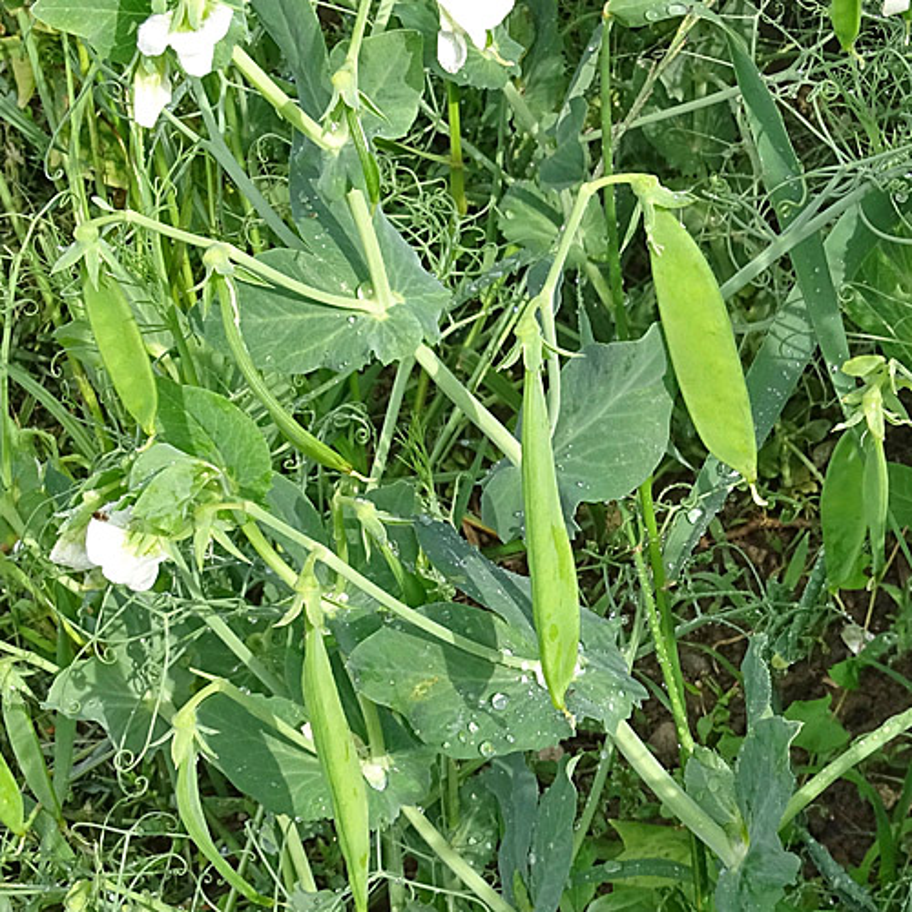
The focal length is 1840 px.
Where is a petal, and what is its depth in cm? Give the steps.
Pixel: (150, 97)
Edge pixels: (146, 128), (152, 73)
Apparent size = sqrt((152 - 146)**2 + (128 - 73)**2) = 55 px
True size ~ 1.1 cm
Depth = focal length * true size / apparent size = 1840 * 1.1 / 55 = 36.8 cm
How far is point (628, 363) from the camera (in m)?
0.42
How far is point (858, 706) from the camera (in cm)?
57.5
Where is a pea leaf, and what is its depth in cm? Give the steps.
Pixel: (331, 327)
Edge pixels: (207, 331), (436, 281)
Apparent size = sqrt((436 - 207)**2 + (331 - 281)**2) = 234 px
True size ~ 5.2 cm
Depth = focal length * true size / apparent size = 1840 * 5.2 / 234 = 40.9 cm
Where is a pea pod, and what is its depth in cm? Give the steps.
Pixel: (548, 529)
Edge pixels: (526, 318), (562, 708)
Apparent size = sqrt((562 - 526)**2 + (708 - 318)**2) = 392 px
True size ~ 7.5 cm
Depth = focal length * true size / apparent size = 1840 * 7.5 / 392 = 35.2 cm
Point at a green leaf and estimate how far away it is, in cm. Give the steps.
Pixel: (517, 610)
Edge pixels: (416, 522), (632, 704)
Apparent size = sqrt((632 - 416)**2 + (704 - 522)**2) = 282 px
True size ~ 6.4 cm
Depth = focal length * true size / apparent size = 1840 * 6.4 / 282 = 41.8 cm
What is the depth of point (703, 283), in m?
0.37
